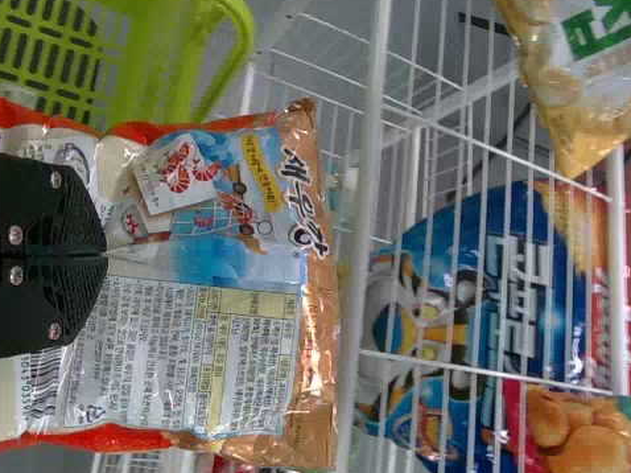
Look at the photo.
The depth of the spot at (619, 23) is 0.378 meters.
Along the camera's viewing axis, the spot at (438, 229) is 0.504 meters out.
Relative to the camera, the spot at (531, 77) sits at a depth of 0.414 meters.
